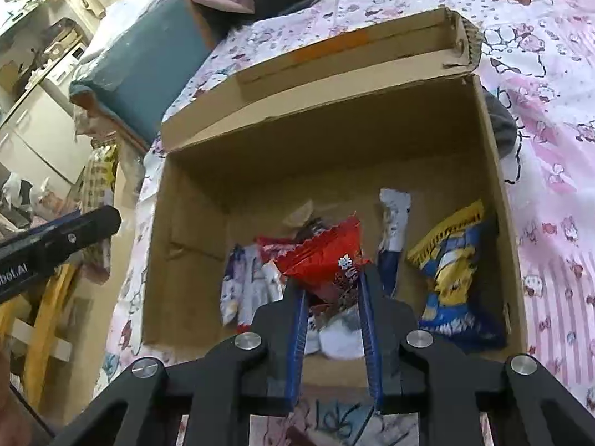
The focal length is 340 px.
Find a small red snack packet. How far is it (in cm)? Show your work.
Location: (326, 263)
Endpoints: (313, 236), (346, 294)
Apparent span = sqrt((346 - 313)**2 + (294 - 236)**2) = 67 px
Real span ~ 2.3 cm
Distance from the camera = focal length * real span / apparent span = 340 * 2.3 / 67 = 11.7 cm
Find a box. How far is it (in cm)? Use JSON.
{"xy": [348, 116], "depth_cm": 25.4}
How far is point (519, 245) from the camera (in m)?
0.256
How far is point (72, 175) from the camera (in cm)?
211.2
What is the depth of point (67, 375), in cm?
101.7
